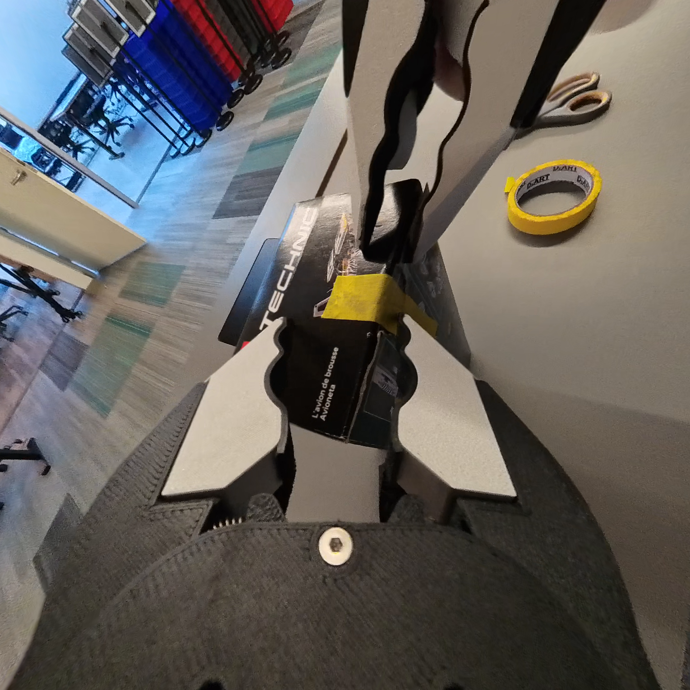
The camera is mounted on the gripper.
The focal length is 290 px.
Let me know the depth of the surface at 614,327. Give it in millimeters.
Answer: 310
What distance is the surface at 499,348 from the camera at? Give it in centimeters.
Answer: 35.5
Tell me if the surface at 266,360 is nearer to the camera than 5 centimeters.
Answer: No.
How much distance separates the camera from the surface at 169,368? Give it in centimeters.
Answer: 197.3
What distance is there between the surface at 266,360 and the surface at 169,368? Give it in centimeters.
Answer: 221.2
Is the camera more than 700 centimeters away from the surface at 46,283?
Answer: No.
